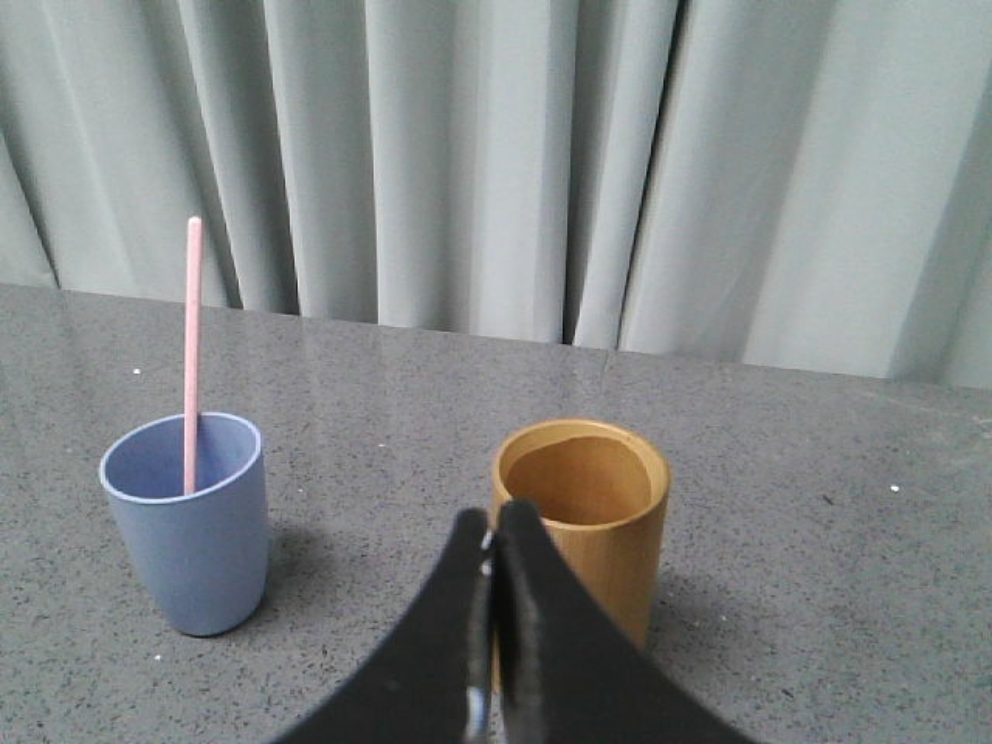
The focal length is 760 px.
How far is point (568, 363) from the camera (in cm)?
69.7
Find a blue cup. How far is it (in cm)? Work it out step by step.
Location: (197, 546)
Edge pixels: (176, 416), (196, 634)
Span in the image = √((196 − 176)² + (634 − 416)²) = 219 px
Physical span ≈ 11.8 cm
Distance = focal length × physical span ÷ span in the image = 760 × 11.8 ÷ 219 = 40.9 cm
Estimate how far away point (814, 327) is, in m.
0.702
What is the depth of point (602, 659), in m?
0.072
